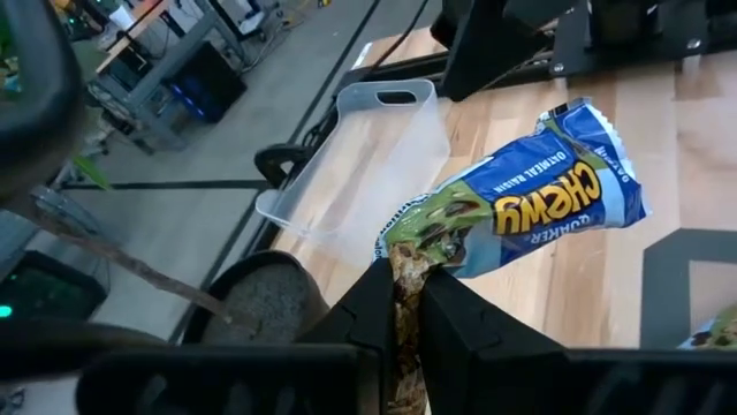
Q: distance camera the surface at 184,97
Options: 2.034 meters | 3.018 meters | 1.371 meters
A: 3.018 meters
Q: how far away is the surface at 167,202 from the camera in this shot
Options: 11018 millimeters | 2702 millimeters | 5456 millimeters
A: 2702 millimeters
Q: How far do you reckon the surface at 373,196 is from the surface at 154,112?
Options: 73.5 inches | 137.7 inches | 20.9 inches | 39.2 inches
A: 137.7 inches
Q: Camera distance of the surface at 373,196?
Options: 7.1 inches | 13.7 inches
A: 13.7 inches
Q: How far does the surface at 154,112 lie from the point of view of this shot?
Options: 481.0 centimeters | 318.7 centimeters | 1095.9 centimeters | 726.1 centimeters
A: 318.7 centimeters
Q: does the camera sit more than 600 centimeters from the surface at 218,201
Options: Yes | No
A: No
